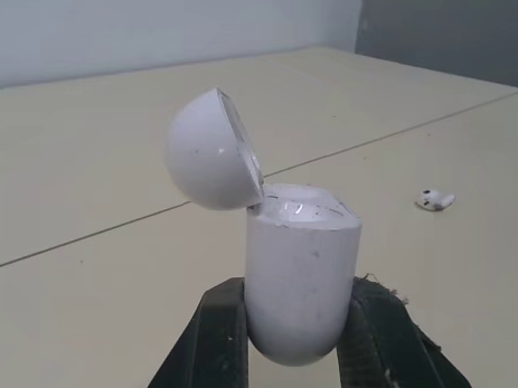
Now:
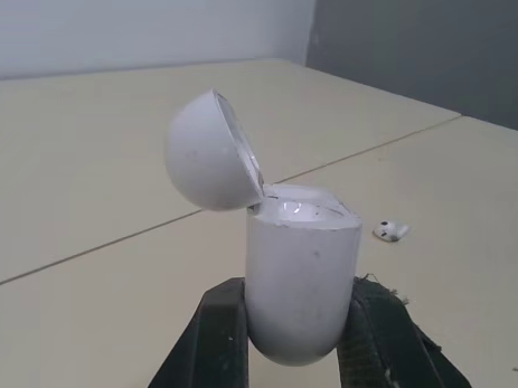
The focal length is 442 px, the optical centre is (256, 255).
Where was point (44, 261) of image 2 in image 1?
[89, 232]
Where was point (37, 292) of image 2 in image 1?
[82, 259]
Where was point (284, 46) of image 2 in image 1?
[331, 33]
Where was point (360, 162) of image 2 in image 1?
[406, 138]
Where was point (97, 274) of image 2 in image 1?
[138, 243]
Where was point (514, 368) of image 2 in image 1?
out of view
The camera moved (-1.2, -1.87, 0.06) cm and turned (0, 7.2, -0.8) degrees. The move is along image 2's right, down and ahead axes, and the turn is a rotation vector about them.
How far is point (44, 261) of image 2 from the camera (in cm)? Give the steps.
In image 1: (89, 232)
Lens distortion: small
Corrected for the turn = (89, 232) rotated by (0, -7.2, 0.8) degrees = (22, 228)
Parallax in y = 228 − 261 = -33 px
Pixels from centre = 228 − 255 = -27 px
Depth = (focal length × move down − pixels from centre × move ahead) / parallax = (442 × (-1.87) − (-27) × 0.06) / (-33) = (-826.54 − (-1.62)) / (-33) = -824.92 / (-33) = 25.0 cm
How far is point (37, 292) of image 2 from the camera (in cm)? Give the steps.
In image 1: (82, 259)
Lens distortion: small
Corrected for the turn = (82, 259) rotated by (0, -7.2, 0.8) degrees = (14, 256)
Parallax in y = 256 − 292 = -36 px
Pixels from centre = 256 − 255 = 1 px
Depth = (focal length × move down − pixels from centre × move ahead) / parallax = (442 × (-1.87) − 1 × 0.06) / (-36) = (-826.54 − 0.06) / (-36) = -826.6 / (-36) = 23.0 cm
